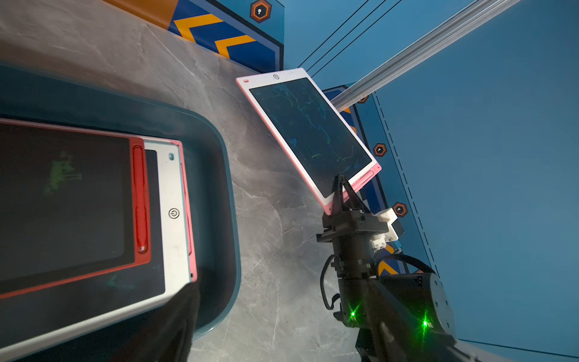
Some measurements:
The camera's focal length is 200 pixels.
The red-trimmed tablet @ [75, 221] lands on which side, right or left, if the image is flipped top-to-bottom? left
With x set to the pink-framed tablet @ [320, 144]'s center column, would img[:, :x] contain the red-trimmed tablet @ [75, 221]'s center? yes
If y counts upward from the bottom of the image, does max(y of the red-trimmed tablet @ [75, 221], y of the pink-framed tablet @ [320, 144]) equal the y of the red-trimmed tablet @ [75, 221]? no
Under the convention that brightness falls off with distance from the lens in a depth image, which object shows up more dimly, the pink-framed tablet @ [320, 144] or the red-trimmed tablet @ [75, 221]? the pink-framed tablet
